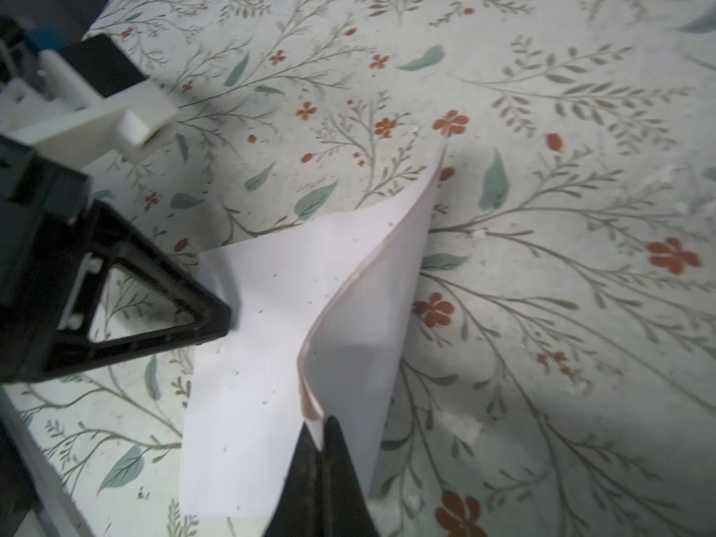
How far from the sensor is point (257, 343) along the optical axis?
0.16 meters

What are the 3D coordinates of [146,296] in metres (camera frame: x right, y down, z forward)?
(-0.141, 0.018, 0.186)

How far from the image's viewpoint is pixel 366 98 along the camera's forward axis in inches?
7.45

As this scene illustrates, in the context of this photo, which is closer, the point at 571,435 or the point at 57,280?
the point at 57,280

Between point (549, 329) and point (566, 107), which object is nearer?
point (549, 329)

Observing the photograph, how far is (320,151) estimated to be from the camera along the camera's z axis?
18.6 centimetres

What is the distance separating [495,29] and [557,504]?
21.5 cm

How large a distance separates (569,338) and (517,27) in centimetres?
16.0

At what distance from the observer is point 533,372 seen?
0.421ft

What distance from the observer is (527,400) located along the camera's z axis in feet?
0.41

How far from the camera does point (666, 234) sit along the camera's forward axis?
0.13m

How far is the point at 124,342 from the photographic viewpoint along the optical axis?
0.373 feet

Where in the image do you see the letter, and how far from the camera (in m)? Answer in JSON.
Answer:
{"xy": [262, 354], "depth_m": 0.156}

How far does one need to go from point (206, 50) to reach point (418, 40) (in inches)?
7.34

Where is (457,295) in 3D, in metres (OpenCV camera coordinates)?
(0.044, 0.011, 0.143)

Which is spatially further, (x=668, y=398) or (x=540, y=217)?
(x=540, y=217)

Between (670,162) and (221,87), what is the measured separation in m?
0.27

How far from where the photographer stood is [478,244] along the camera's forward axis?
14.8 centimetres
